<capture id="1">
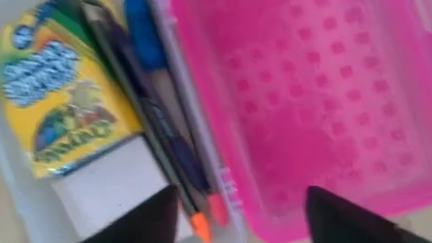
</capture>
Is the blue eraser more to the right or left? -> left
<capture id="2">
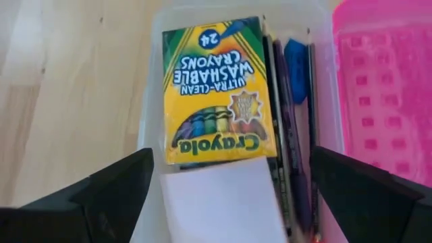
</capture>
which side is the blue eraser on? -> right
